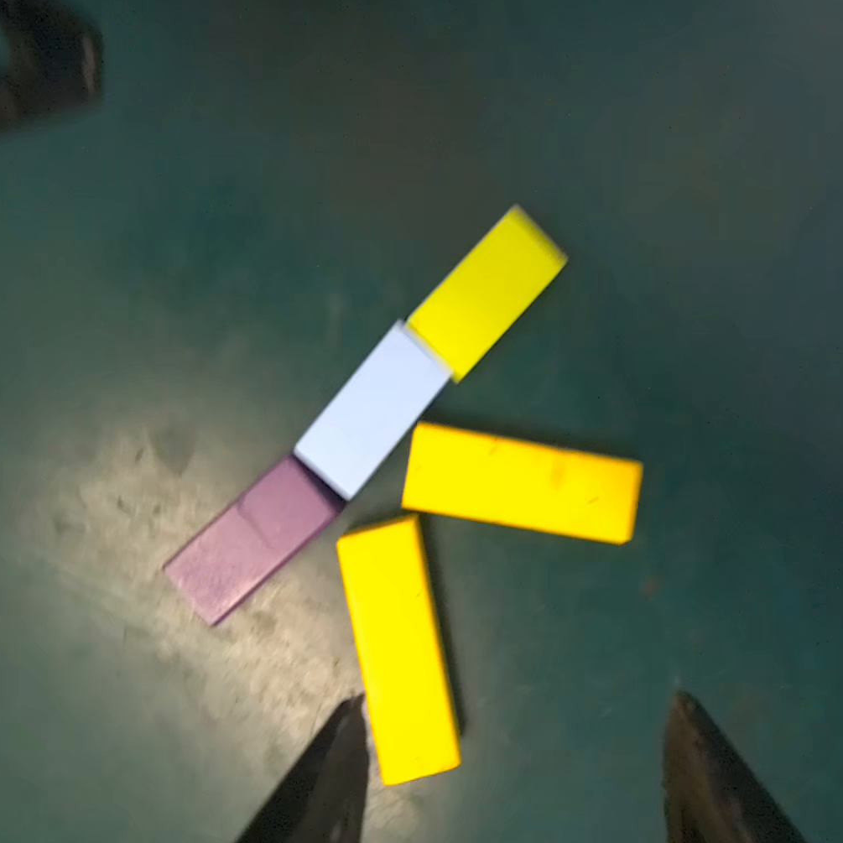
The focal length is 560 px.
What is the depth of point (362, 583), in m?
0.213
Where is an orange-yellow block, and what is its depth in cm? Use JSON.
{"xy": [402, 647], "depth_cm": 21.4}
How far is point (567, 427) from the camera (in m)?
0.233
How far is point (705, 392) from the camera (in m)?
0.237
